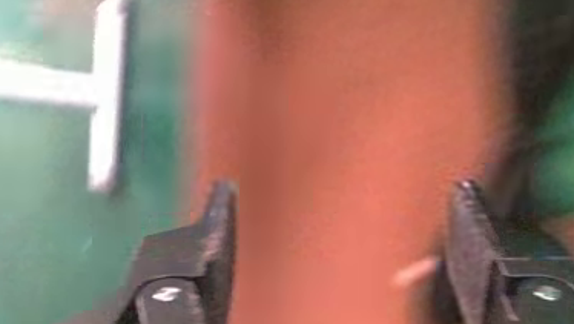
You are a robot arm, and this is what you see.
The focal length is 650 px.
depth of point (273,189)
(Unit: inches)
13.8
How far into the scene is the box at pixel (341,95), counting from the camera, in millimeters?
327
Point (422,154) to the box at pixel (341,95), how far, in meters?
0.052
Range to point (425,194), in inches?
12.0
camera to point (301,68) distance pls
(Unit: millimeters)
340
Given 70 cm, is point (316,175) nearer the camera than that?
Yes.
